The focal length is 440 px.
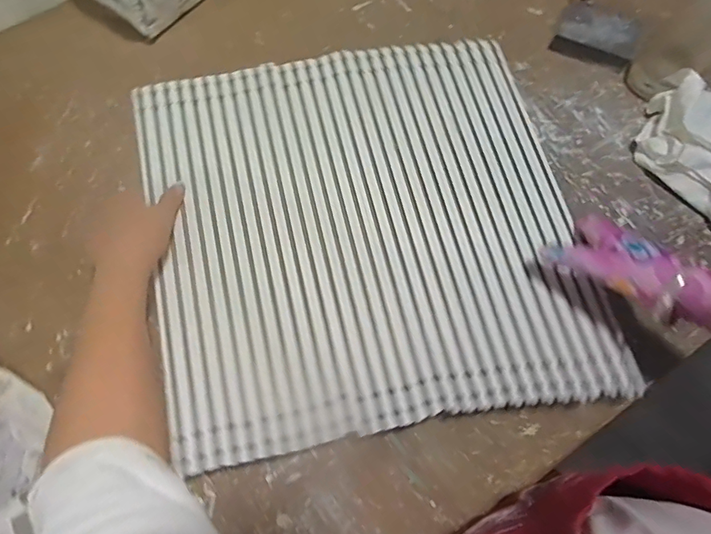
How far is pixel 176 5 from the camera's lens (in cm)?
56.7

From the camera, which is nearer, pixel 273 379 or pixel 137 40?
pixel 273 379

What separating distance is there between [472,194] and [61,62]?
21.39 inches

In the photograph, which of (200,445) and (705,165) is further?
(705,165)

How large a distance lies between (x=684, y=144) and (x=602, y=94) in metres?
0.121

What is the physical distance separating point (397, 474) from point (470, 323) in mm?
166

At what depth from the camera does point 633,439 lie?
129.5 cm

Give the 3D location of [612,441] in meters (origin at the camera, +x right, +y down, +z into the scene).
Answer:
(0.770, 0.524, 1.356)

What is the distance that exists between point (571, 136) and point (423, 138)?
0.655 ft

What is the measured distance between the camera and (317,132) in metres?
0.504

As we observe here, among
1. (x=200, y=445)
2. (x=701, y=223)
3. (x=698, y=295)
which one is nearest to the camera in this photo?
(x=698, y=295)

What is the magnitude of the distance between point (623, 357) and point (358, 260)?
0.907ft

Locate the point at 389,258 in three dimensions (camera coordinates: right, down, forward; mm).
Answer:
(35, -9, 465)

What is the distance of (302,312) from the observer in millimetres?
444

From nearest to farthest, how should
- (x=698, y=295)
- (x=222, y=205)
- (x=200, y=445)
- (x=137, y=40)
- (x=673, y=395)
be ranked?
(x=698, y=295)
(x=200, y=445)
(x=222, y=205)
(x=137, y=40)
(x=673, y=395)

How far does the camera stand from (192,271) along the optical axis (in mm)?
450

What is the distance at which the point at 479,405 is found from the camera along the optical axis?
42.4 centimetres

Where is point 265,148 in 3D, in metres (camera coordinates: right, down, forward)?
(-0.103, -0.135, 0.497)

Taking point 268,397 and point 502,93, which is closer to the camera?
point 268,397

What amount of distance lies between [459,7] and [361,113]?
0.251m

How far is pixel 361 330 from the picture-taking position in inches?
17.32

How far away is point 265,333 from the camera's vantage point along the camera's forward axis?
438mm

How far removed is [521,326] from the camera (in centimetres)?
44.8
